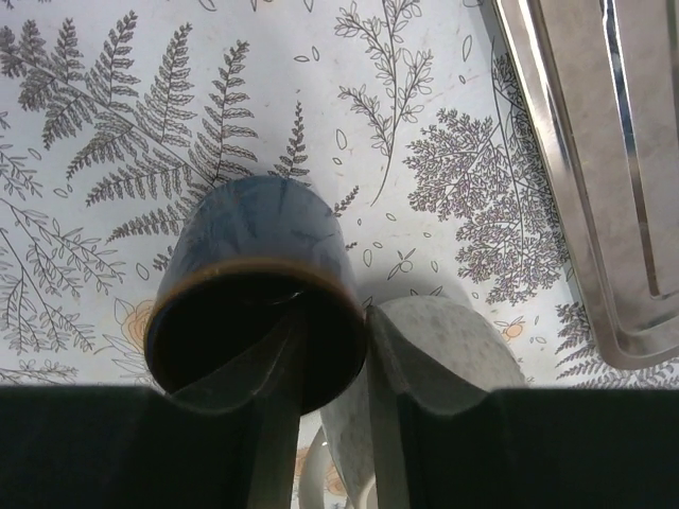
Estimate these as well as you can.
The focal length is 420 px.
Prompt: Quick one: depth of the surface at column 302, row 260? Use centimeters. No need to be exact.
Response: 11 cm

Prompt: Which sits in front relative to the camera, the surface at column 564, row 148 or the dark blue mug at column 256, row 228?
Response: The dark blue mug at column 256, row 228

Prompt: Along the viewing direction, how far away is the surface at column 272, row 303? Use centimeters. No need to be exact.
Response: 17 cm

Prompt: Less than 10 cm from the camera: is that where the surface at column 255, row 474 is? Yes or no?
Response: Yes

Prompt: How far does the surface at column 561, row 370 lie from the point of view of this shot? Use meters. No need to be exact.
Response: 0.27 m

